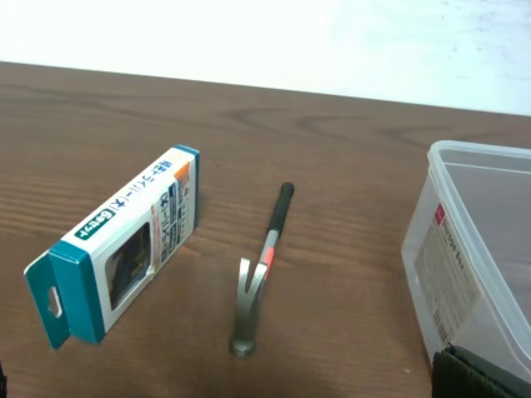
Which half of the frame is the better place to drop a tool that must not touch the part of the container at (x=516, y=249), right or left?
left
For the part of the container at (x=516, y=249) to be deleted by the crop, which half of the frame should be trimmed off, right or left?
right
